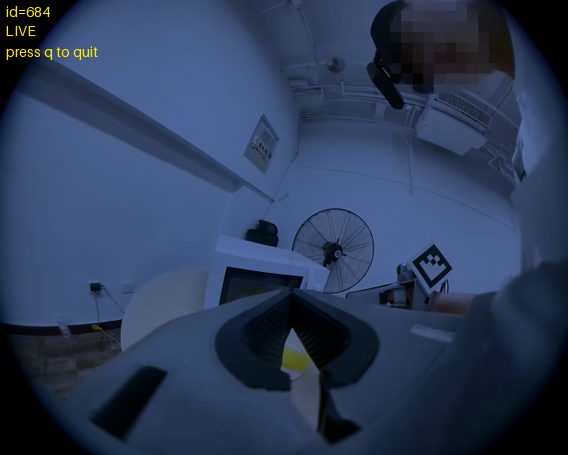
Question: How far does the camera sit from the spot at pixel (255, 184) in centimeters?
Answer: 144 cm

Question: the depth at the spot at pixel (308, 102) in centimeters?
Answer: 163 cm

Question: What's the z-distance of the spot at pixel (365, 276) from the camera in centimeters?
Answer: 141 cm

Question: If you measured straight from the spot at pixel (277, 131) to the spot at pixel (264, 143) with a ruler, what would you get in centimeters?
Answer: 30 cm

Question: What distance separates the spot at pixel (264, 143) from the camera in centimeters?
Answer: 141 cm

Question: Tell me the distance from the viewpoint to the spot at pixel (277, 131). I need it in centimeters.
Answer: 149 cm

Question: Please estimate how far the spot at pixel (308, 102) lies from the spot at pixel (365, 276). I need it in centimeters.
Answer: 259 cm

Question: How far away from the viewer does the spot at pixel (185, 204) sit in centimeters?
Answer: 93 cm

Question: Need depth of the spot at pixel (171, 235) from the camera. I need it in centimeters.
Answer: 87 cm

